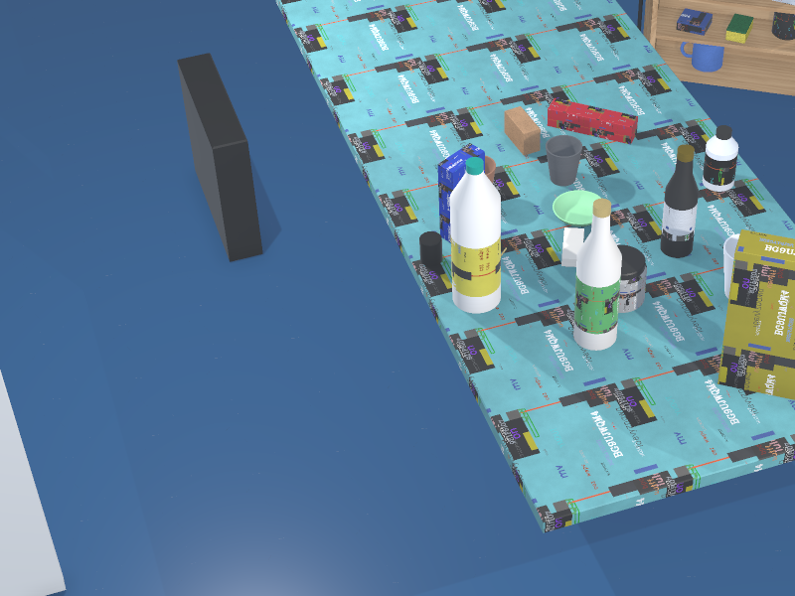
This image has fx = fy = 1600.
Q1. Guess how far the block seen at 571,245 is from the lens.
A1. 2.99 m

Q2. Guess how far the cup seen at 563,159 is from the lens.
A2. 3.09 m

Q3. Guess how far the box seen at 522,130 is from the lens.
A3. 3.19 m

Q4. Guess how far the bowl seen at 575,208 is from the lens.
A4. 3.09 m

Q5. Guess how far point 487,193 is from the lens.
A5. 2.73 m

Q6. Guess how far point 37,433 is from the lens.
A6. 3.82 m

